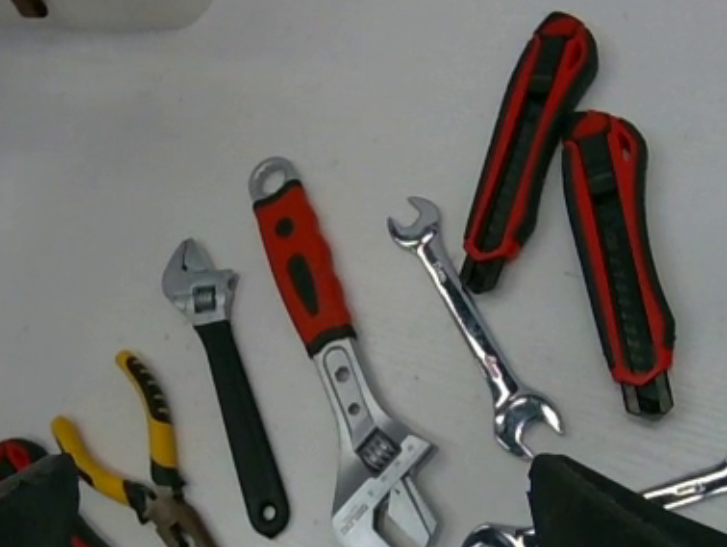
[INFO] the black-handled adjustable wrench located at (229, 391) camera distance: 43.0 centimeters.
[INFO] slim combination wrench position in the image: (474, 326)
